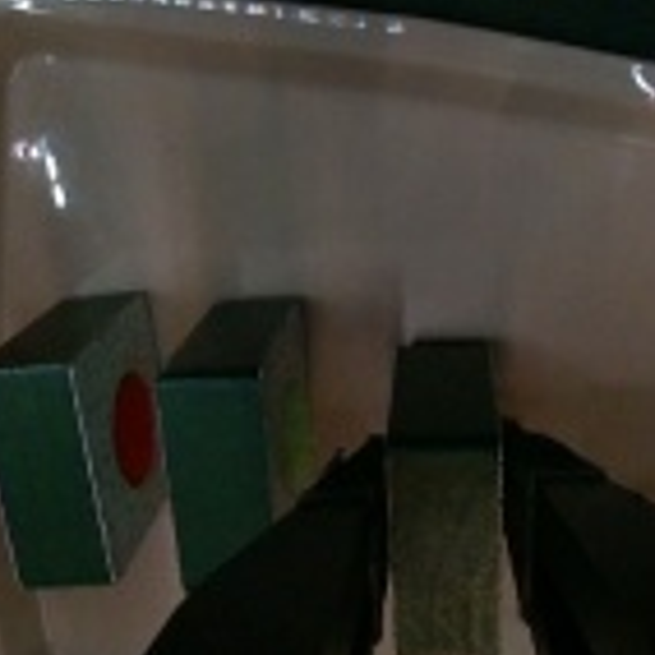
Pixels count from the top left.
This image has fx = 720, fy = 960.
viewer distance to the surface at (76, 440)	0.138 m
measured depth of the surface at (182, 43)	0.149 m
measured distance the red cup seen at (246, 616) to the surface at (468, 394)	No red cup in this image
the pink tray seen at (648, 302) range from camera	0.149 m
